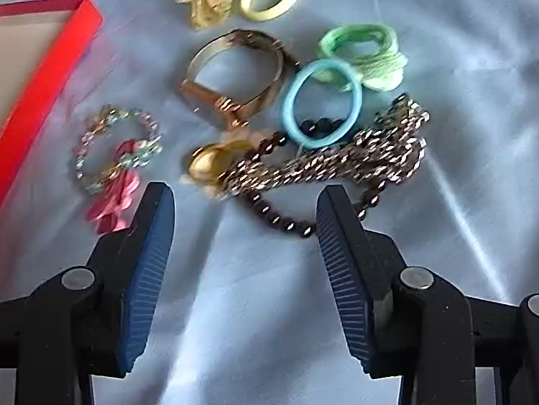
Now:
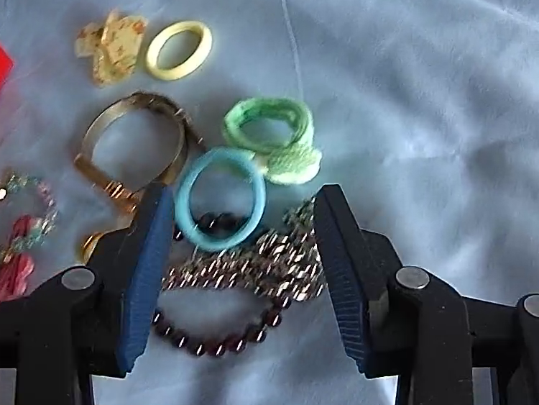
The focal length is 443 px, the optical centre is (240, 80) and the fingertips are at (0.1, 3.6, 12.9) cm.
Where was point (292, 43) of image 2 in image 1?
out of view
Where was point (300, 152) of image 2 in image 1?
[389, 57]
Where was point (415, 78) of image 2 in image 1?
[474, 8]
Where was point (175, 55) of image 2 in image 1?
[267, 0]
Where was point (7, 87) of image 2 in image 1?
[99, 39]
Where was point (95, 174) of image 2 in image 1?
[204, 93]
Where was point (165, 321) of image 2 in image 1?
[273, 212]
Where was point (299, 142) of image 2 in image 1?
[387, 51]
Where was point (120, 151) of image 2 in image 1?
[222, 78]
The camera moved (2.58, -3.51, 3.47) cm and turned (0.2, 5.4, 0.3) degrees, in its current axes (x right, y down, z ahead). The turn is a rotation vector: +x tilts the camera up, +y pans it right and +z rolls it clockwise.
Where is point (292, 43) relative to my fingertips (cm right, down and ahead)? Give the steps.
Same point in image 1: out of view, so can't triangulate
Depth ≈ 20.9 cm
Right of the camera = (x − centre x) × depth / focal length = (292 − 240) × 20.9 / 443 = 2.5 cm
Down from the camera = (y − centre y) × depth / focal length = (43 − 80) × 20.9 / 443 = -1.7 cm
From the fingertips = (right, down, depth) − fingertips = (2.5, -1.7, 20.9) − (0.1, 3.6, 12.9) = (2.4, -5.3, 8.0) cm
Would closing now pinch that exact spot? no
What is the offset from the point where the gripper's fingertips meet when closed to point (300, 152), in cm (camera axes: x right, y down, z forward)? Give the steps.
Same point in image 1: (389, 57)
Lens distortion: small
Corrected for the turn = (389, 57) rotated by (-0.2, -5.4, -0.3) degrees = (344, 58)
Parallax in y = 58 − 152 = -94 px
Pixels from centre = 58 − 80 = -22 px
Depth = (focal length × move down − pixels from centre × move ahead) / parallax = (443 × (-3.51) − (-22) × 3.47) / (-94) = (-1554.93 − (-76.34)) / (-94) = -1478.59 / (-94) = 15.7 cm
Right of the camera = (x − centre x) × depth / focal length = (300 − 240) × 15.7 / 443 = 2.1 cm
Down from the camera = (y − centre y) × depth / focal length = (152 − 80) × 15.7 / 443 = 2.6 cm
From the fingertips = (right, down, depth) − fingertips = (2.1, 2.6, 15.7) − (0.1, 3.6, 12.9) = (2.0, -1.0, 2.8) cm
Would closing now pinch that exact spot? no
